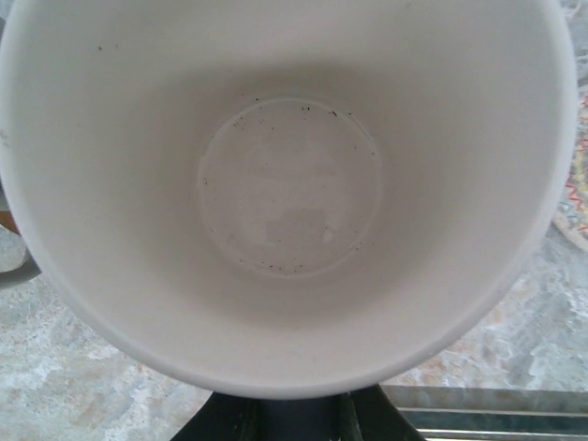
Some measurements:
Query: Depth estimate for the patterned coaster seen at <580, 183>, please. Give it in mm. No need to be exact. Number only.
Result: 205
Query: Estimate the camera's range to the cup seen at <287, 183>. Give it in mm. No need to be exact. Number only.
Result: 136
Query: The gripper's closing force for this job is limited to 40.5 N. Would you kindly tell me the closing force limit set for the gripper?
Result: The gripper's closing force limit is 40.5 N.
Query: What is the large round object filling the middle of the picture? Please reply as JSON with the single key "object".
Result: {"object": "cup"}
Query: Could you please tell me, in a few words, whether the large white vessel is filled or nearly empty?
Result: Nearly empty, with dark specks
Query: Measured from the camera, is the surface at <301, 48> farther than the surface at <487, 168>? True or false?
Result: true
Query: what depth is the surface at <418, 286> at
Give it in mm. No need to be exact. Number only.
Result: 68
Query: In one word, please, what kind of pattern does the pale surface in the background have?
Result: Marbled
